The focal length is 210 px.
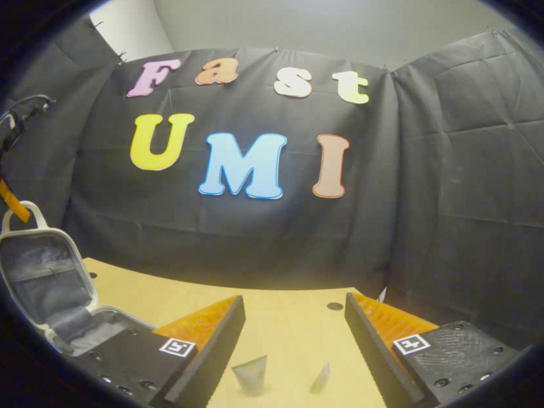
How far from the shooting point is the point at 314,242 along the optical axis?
834 mm

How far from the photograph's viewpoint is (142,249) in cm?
79.1

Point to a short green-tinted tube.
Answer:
[252,373]

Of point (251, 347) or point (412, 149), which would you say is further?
point (412, 149)

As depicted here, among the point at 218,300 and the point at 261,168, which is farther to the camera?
the point at 261,168

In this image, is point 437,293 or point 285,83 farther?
point 285,83

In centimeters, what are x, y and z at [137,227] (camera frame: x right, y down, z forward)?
(-61.3, 12.1, 79.5)

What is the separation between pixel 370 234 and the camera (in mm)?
817

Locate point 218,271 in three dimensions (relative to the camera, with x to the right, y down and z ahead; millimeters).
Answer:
(-227, 315, 809)

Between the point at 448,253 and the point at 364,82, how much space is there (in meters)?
1.053

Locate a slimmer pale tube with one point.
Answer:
(321, 378)

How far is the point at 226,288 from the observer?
2.195 ft

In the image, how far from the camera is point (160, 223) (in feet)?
2.632

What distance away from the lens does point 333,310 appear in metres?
0.565

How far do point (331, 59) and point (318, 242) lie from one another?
1.156 meters

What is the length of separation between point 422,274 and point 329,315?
0.429m

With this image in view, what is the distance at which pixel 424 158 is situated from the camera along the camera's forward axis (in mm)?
695

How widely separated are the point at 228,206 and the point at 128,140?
662mm

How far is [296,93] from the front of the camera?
871mm
